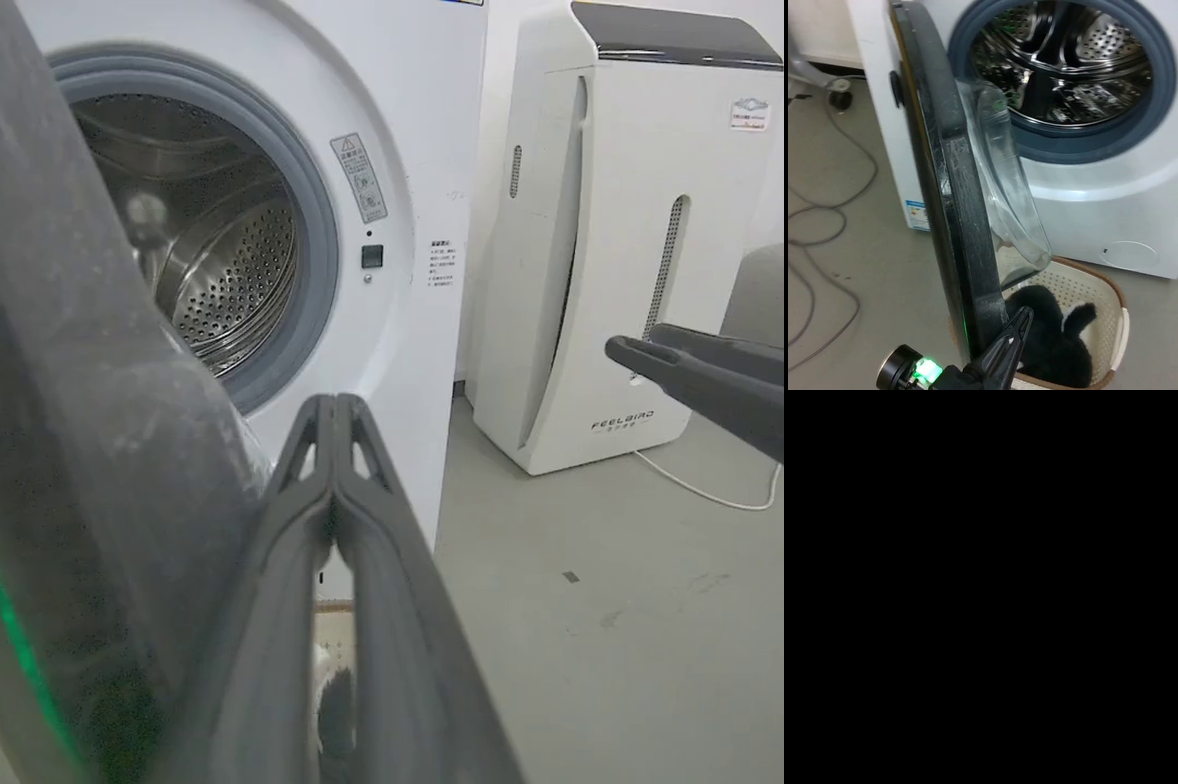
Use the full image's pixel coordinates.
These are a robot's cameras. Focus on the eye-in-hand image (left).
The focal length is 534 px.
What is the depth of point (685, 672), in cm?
63.1
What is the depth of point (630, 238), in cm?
78.5
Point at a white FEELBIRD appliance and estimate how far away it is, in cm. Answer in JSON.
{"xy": [610, 241], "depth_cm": 77.6}
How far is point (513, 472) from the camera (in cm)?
100.3
